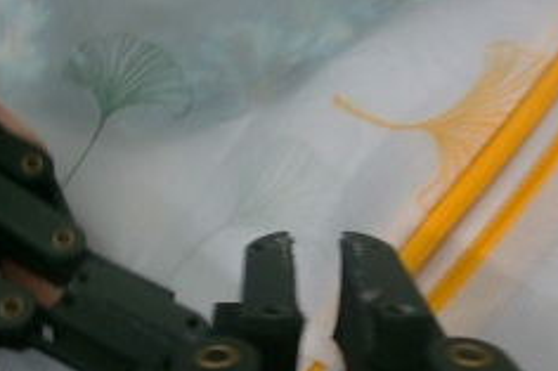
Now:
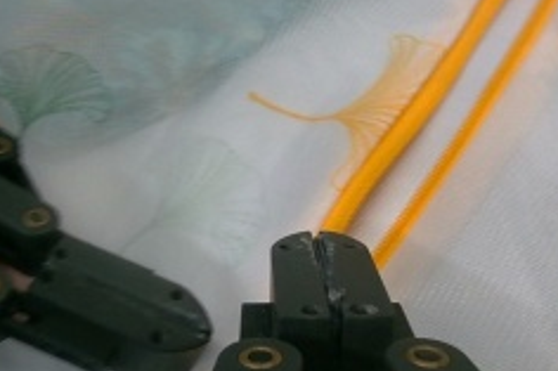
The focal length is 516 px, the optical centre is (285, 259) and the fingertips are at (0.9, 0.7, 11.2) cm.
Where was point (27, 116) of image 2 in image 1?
[107, 106]
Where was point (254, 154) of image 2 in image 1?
[335, 159]
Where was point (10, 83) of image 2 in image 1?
[92, 72]
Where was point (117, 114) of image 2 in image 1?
[196, 108]
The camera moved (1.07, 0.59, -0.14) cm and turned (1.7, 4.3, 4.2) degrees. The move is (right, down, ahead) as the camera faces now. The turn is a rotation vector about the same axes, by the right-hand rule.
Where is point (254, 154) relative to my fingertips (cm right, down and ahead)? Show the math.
Same point in image 1: (335, 159)
Lens distortion: small
Without the rotation = (335, 159) rotated by (-1.7, -4.3, -4.2) degrees = (289, 173)
Parallax in x = 289 − 254 = 35 px
Pixels from centre = 289 − 285 = 4 px
Depth = (focal length × move right − pixels from centre × move ahead) / parallax = (516 × 1.07 − 4 × (-0.14)) / 35 = (552.12 − (-0.56)) / 35 = 552.68 / 35 = 15.8 cm
Right of the camera = (x − centre x) × depth / focal length = (254 − 285) × 15.8 / 516 = -0.9 cm
Down from the camera = (y − centre y) × depth / focal length = (154 − 259) × 15.8 / 516 = -3.2 cm
Offset = (right, down, depth) − fingertips = (-0.9, -3.2, 15.8) − (0.9, 0.7, 11.2) = (-1.8, -3.9, 4.6) cm
Would closing now pinch that exact spot? no
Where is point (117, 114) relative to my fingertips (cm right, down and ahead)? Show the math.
Same point in image 1: (196, 108)
Lens distortion: small
Without the rotation = (196, 108) rotated by (-1.7, -4.3, -4.2) degrees = (146, 130)
Parallax in x = 146 − 117 = 29 px
Pixels from centre = 146 − 285 = -139 px
Depth = (focal length × move right − pixels from centre × move ahead) / parallax = (516 × 1.07 − (-139) × (-0.14)) / 29 = (552.12 − 19.46) / 29 = 532.66 / 29 = 18.4 cm
Right of the camera = (x − centre x) × depth / focal length = (117 − 285) × 18.4 / 516 = -6.0 cm
Down from the camera = (y − centre y) × depth / focal length = (114 − 259) × 18.4 / 516 = -5.2 cm
Offset = (right, down, depth) − fingertips = (-6.0, -5.2, 18.4) − (0.9, 0.7, 11.2) = (-6.9, -5.9, 7.2) cm
Would closing now pinch that exact spot? no
